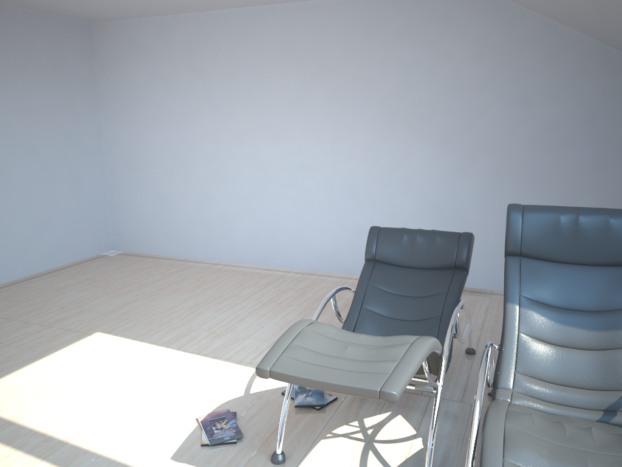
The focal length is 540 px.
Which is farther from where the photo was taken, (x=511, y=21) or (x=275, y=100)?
(x=275, y=100)

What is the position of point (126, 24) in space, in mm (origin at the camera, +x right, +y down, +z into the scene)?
(-2222, -2522, 6493)

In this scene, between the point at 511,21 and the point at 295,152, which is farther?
the point at 295,152

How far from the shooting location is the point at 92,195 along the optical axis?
687 cm

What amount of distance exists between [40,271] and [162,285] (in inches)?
62.4

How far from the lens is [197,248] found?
6.72 meters

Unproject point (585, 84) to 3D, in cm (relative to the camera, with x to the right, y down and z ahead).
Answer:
(243, -131, 476)

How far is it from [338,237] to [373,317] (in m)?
2.52

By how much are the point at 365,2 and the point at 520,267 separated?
3492 mm

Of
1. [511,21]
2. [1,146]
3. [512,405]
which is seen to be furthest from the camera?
[1,146]

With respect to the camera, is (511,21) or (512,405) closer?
(512,405)

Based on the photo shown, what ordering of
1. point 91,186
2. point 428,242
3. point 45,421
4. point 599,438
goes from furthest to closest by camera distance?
point 91,186, point 428,242, point 45,421, point 599,438

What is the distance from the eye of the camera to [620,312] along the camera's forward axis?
2.65 meters

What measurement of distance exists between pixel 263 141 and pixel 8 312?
307cm

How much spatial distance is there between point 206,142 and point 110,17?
72.9 inches

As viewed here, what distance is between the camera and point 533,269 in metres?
2.89

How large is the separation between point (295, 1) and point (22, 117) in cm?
321

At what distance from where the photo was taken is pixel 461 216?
5395 mm

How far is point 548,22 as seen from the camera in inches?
188

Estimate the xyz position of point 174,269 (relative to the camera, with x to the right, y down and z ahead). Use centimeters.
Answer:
(-164, 43, 646)

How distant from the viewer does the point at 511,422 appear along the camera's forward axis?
2.13 m

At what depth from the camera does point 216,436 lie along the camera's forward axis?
2953 mm

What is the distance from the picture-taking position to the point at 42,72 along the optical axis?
6.06 metres
